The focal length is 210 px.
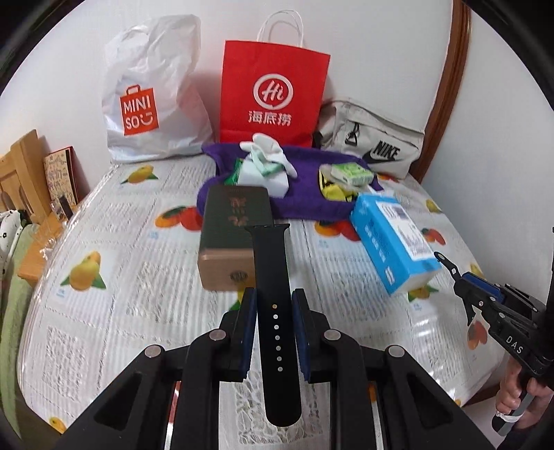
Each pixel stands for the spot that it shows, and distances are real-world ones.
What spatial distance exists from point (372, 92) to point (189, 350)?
73.2 cm

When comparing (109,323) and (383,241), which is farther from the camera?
(383,241)

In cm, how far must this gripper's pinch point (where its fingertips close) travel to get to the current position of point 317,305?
12.5

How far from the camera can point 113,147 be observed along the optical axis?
0.354 metres

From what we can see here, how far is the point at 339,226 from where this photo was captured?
0.338 m

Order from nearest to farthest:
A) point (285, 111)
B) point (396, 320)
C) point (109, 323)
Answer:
point (109, 323) → point (396, 320) → point (285, 111)

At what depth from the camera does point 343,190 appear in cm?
35.6

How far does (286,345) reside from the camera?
0.354 ft

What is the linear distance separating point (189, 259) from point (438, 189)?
2.739 feet

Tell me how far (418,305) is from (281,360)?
25.8cm

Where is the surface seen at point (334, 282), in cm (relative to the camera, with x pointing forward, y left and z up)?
(26.3, -7.9, -5.5)

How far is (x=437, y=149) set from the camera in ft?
1.878

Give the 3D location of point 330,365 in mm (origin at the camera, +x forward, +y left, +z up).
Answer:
(65, -20, -45)

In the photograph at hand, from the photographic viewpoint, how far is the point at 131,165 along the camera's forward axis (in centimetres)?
38.6

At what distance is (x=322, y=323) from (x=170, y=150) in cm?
44.4

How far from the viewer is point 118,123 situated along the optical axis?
304 millimetres

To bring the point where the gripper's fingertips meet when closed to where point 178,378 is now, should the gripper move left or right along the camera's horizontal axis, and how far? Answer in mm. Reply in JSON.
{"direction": "left", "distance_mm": 35}

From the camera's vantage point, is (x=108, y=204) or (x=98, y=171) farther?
(x=98, y=171)

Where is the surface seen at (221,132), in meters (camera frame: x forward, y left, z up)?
(0.446, 0.124, 0.256)

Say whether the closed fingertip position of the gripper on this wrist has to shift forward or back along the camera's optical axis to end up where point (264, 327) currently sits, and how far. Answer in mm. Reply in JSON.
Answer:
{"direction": "back", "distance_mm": 18}

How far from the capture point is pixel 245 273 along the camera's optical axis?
21.0 centimetres

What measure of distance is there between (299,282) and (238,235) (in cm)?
9.9

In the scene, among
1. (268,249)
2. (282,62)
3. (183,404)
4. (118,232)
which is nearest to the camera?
(183,404)

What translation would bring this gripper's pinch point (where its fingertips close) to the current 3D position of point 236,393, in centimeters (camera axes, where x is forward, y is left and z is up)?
(2.5, 3.4, -10.5)

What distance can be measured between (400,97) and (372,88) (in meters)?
0.119

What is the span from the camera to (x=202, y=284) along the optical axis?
23.2cm

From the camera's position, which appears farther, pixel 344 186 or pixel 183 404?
pixel 344 186
